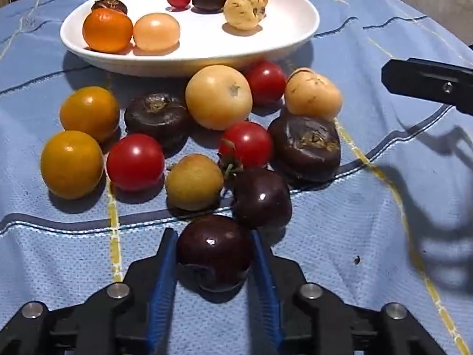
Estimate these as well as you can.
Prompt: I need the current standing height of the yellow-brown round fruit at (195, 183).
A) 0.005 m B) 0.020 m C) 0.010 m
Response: B

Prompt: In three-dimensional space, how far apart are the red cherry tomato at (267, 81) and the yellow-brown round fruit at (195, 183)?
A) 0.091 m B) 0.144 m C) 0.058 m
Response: A

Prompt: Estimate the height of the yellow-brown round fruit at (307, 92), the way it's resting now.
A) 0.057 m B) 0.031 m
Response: B

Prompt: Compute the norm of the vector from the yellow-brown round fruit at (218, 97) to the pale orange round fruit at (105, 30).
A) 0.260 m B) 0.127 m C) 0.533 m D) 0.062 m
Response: B

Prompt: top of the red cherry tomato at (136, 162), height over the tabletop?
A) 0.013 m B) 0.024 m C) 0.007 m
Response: B

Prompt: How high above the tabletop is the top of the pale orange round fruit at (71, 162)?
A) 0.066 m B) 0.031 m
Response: B

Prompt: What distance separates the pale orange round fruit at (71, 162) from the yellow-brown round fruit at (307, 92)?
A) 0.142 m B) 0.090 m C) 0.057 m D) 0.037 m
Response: A

